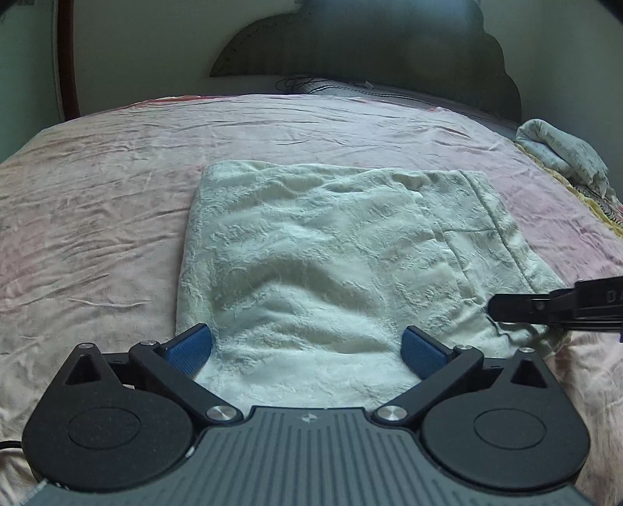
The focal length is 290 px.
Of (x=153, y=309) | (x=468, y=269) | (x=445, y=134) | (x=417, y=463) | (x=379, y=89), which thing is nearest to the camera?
(x=417, y=463)

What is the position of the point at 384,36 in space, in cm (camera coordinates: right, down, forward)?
(38.4, -113.2, 111.2)

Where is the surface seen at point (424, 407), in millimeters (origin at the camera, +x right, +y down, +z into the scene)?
(30, 38, 63)

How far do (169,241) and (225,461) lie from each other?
0.185 meters

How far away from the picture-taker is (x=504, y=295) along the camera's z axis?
0.142 m

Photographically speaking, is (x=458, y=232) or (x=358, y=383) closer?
(x=358, y=383)

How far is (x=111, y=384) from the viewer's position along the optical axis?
6.1cm

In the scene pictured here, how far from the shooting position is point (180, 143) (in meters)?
0.354

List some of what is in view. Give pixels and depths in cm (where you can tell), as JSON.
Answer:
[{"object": "white textured pants", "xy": [331, 250], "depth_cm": 17.4}, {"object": "dark headboard", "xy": [370, 47], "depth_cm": 114.7}, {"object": "bundled light cloth", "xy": [564, 151]}, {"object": "pink bed sheet", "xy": [97, 218], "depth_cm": 21.4}]

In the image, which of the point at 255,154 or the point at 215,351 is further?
the point at 255,154

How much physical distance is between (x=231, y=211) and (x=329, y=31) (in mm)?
1370

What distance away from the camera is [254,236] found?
0.574ft

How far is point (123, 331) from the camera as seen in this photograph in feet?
0.459

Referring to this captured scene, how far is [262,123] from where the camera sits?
1.412 ft

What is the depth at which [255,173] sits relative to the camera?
0.222 m

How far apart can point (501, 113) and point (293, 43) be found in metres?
1.555

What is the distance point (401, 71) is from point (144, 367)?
5.493 feet

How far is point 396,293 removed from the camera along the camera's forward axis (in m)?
0.161
